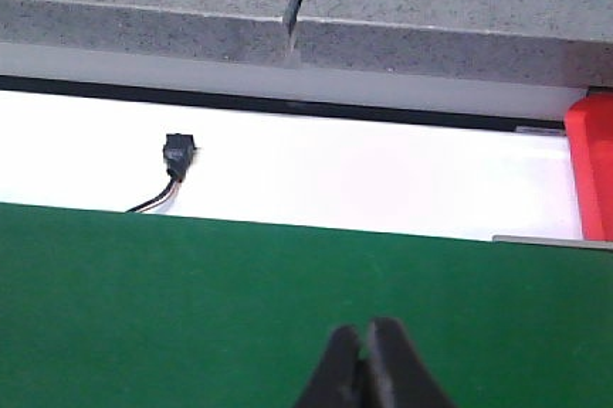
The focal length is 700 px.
**From the wrist camera's view, which side of the small black connector at (179,150) faces toward the gripper: left or right?**
Right.

**Should a rope on the small black connector at (179,150) be pulled rightwards to centre it in the frame?**
Yes.

